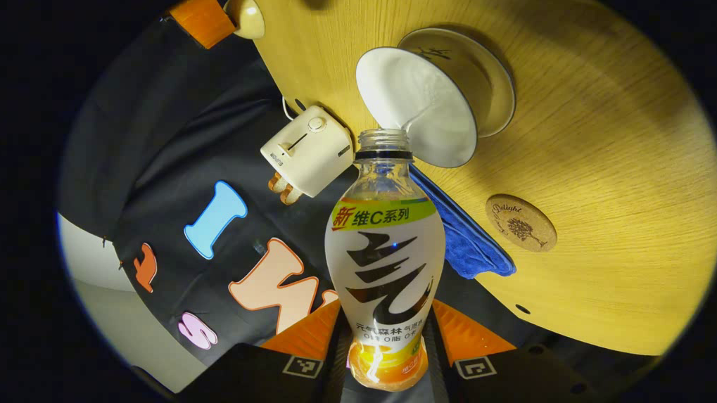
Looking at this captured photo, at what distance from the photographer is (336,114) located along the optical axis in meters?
0.42

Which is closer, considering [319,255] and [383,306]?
[383,306]

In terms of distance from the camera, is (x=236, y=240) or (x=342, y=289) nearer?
(x=342, y=289)

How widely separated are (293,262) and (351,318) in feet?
2.00

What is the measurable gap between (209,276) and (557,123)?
38.66 inches

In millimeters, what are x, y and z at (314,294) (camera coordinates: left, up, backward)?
(141, -314, -619)

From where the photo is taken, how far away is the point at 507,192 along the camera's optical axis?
8.01 inches

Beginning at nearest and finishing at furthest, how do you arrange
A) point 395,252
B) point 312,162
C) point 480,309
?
point 395,252, point 312,162, point 480,309

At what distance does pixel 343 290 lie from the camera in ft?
0.29

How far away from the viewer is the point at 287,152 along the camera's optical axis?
41.6 cm

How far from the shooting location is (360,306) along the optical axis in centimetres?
8.7

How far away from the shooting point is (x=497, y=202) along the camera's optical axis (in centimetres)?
22.6

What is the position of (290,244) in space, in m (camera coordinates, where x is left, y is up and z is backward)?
(0.217, -0.149, -0.673)

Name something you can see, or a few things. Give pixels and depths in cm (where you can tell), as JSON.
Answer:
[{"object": "teacup", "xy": [416, 115]}, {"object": "folded blue cloth", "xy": [467, 238], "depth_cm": 35.0}, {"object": "cork coaster", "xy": [521, 224], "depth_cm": 21.4}, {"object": "water bottle", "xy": [385, 262]}]

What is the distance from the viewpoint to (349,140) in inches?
17.54

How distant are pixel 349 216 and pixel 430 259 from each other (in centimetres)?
3.8

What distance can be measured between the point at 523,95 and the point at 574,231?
0.523ft

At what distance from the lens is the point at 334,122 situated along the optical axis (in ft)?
1.41
